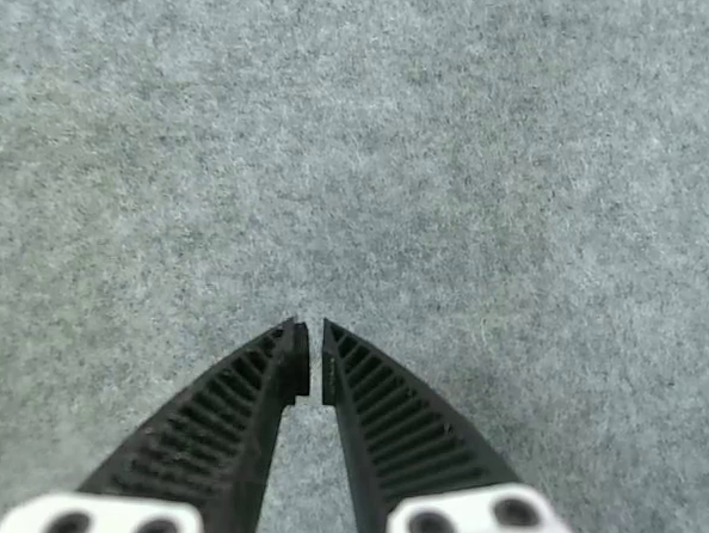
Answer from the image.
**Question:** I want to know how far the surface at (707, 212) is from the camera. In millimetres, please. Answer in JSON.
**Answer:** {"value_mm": 193}

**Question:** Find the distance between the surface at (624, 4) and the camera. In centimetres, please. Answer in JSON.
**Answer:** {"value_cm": 20.8}

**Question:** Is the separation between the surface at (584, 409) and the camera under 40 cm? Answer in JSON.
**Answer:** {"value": true}

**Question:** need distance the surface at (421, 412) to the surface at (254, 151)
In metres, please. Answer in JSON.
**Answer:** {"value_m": 0.120}

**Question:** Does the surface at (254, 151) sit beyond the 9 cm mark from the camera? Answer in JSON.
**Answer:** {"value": true}

